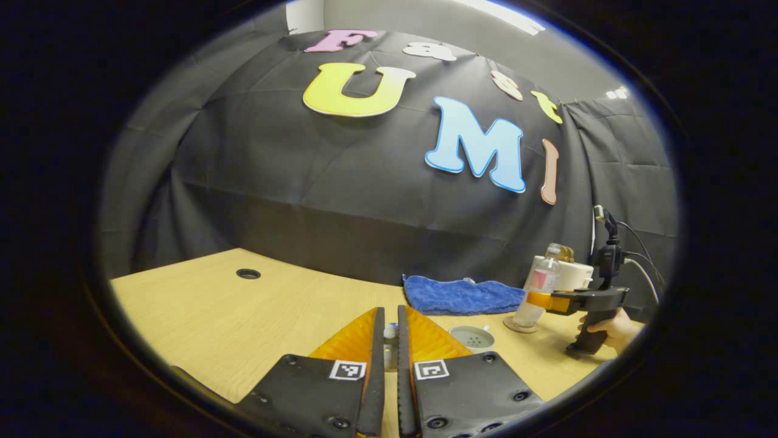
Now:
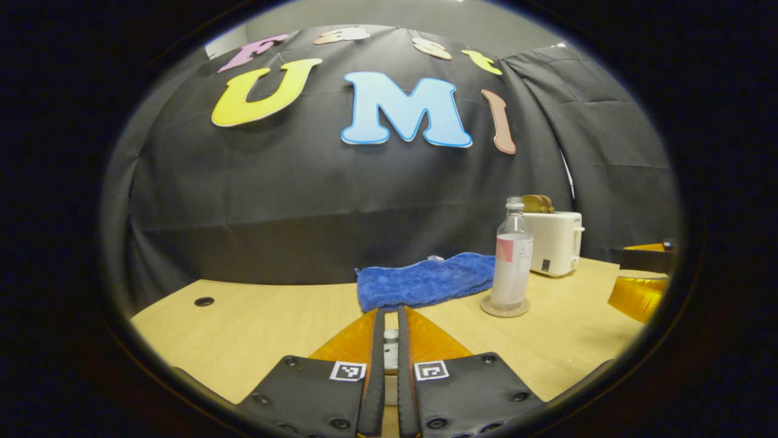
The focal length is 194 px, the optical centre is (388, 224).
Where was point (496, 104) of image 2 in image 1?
[551, 154]
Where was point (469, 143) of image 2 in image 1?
[522, 190]
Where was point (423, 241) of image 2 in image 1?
[464, 264]
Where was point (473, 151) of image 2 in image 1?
[523, 197]
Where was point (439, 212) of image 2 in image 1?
[484, 241]
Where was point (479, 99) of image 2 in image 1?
[539, 148]
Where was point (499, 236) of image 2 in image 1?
[536, 269]
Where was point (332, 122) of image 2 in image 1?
[417, 140]
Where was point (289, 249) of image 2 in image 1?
[350, 243]
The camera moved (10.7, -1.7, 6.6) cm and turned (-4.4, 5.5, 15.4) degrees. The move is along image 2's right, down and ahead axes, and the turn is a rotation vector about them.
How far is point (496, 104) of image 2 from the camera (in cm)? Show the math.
Same point in image 1: (551, 154)
Lens distortion: too large to triangulate
Depth by eye: about 54.1 cm
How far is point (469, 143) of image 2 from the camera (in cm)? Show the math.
Same point in image 1: (522, 190)
Lens distortion: too large to triangulate
Depth by eye: about 51.1 cm
